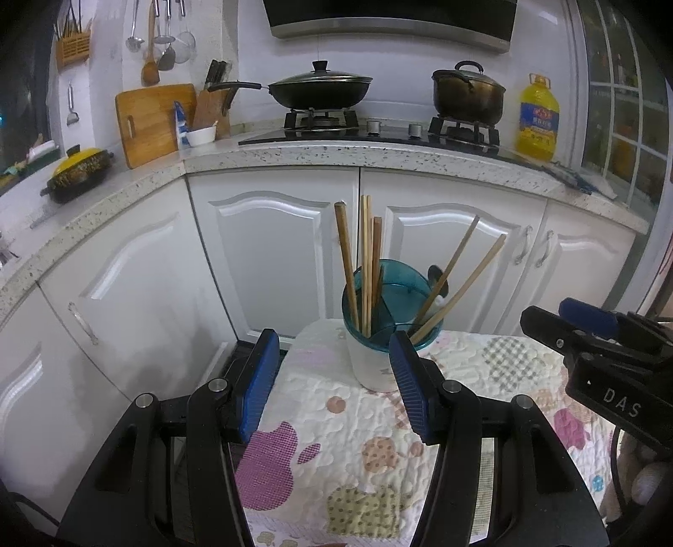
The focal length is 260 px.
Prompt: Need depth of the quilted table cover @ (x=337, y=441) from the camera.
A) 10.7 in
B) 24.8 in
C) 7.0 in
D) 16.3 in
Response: A

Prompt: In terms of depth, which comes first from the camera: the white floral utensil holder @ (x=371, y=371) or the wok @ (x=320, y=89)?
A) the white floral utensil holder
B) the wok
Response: A

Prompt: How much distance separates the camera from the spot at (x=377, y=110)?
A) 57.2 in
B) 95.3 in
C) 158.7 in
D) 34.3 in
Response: D

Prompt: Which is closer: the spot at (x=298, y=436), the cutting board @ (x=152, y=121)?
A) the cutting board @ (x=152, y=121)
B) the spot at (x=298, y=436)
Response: B

